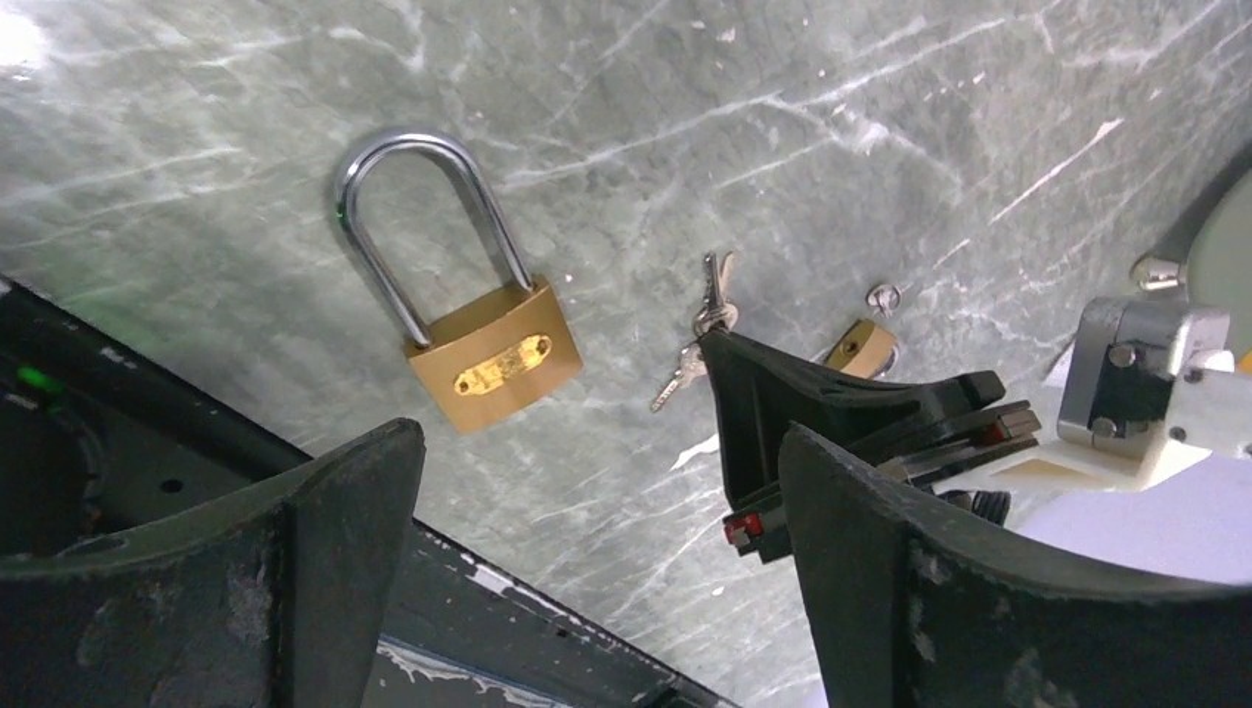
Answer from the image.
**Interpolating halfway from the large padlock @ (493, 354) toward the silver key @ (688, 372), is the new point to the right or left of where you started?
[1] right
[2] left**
1

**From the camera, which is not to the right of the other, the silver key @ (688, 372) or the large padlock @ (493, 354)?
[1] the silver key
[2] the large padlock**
2

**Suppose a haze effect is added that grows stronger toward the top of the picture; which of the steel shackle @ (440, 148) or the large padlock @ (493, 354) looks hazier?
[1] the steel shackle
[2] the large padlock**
1

